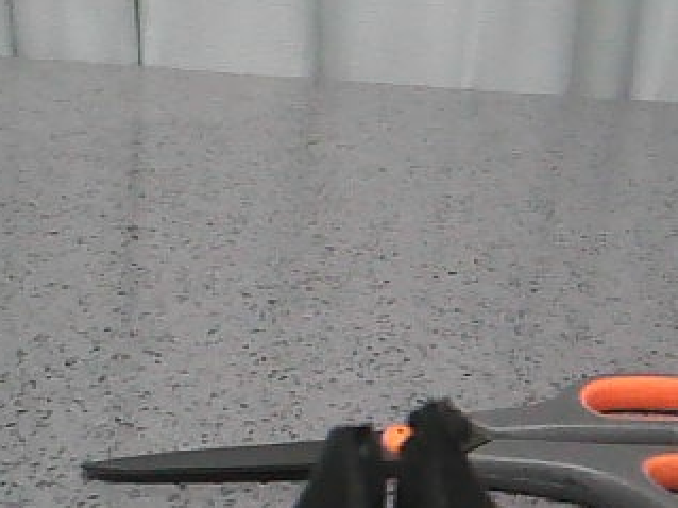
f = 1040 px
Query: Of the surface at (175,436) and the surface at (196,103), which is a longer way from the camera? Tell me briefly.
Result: The surface at (196,103) is deeper.
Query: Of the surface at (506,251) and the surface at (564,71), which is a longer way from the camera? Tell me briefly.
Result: The surface at (564,71) is deeper.
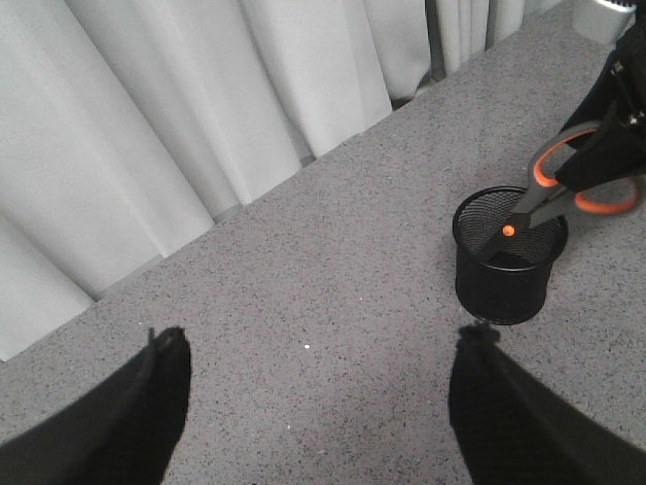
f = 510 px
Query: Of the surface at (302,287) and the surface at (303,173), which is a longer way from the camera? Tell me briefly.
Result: The surface at (303,173) is deeper.
